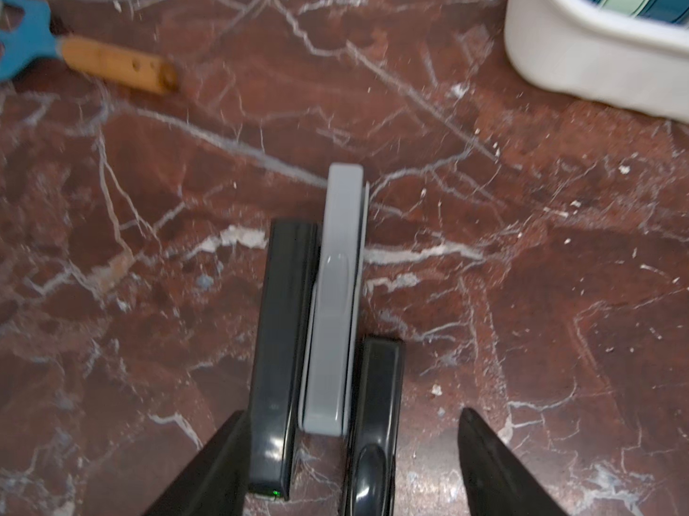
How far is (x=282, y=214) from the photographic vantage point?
0.219 metres

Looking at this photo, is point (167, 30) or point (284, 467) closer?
point (284, 467)

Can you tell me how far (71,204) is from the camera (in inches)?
9.04

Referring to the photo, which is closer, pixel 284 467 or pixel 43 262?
pixel 284 467

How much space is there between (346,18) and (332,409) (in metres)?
0.260

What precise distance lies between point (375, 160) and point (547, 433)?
19.3cm

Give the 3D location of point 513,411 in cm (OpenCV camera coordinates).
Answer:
(10.2, 8.6, 19.1)

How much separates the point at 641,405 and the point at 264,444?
0.219 metres

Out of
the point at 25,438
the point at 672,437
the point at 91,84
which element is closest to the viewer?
the point at 672,437

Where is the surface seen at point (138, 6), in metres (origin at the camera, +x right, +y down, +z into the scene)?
(-0.166, -0.191, 0.254)

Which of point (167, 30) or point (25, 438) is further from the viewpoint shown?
point (167, 30)

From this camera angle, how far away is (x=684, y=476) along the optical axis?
0.589ft

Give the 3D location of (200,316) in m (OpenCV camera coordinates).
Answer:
(-0.094, 0.035, 0.211)

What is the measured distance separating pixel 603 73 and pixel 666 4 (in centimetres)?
8.2

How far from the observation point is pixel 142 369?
208 millimetres

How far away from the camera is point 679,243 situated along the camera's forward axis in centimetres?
20.0

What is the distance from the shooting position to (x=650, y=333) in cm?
19.3

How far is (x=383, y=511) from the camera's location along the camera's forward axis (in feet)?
0.511

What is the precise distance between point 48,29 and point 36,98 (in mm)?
50

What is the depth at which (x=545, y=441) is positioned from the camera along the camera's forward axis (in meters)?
0.187

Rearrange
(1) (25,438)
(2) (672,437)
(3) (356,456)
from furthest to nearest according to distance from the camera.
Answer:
(1) (25,438) > (2) (672,437) > (3) (356,456)

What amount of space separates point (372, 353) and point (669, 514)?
190 mm

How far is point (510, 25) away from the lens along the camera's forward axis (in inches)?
7.93
